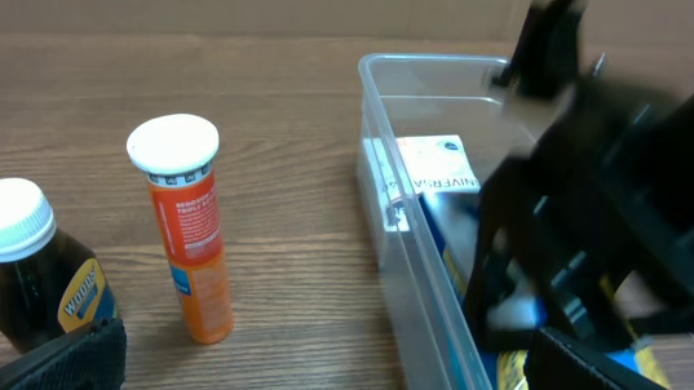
The nearer to the camera, of the spot at pixel (462, 36) and the spot at pixel (361, 173), is the spot at pixel (361, 173).
The Euclidean distance from the spot at pixel (462, 36) to the spot at pixel (175, 243) measures 57.0 cm.
When the spot at pixel (107, 289) and the spot at pixel (175, 243) are compared by camera distance, the farther is the spot at pixel (107, 289).
